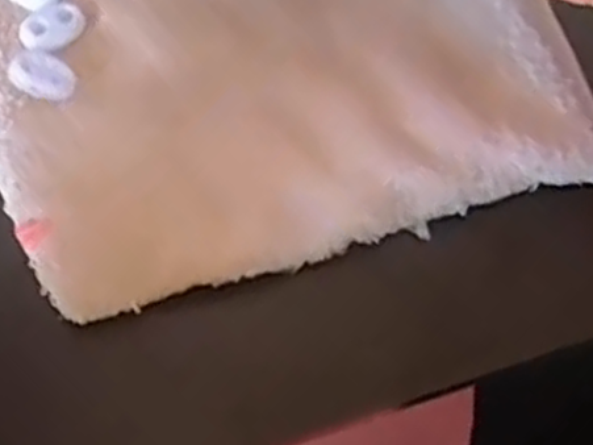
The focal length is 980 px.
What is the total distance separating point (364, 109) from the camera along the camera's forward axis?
12.47 inches

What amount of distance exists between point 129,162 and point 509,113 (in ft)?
0.403

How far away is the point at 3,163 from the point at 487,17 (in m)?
0.169

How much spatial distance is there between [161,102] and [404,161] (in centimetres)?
8.3

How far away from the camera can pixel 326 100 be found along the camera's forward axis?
32.1 cm

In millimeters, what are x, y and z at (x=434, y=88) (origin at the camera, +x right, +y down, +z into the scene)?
(44, -43, 319)

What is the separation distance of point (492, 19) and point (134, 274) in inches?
5.85

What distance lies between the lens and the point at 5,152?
30.9 cm

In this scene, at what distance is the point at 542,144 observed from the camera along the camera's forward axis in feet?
1.039

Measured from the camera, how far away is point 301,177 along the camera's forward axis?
30.7cm

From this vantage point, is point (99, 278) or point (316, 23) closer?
point (99, 278)

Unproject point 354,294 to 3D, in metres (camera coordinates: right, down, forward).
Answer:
(0.019, 0.024, 0.329)

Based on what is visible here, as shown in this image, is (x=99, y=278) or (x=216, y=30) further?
(x=216, y=30)

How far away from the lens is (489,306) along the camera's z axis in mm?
326

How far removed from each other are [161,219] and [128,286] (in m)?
0.023

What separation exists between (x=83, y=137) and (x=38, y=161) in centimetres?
1.7

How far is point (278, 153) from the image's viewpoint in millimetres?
312

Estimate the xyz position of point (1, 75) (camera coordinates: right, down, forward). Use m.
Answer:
(-0.098, -0.049, 0.321)

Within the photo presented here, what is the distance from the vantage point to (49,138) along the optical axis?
311 mm

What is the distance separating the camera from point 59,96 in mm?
319
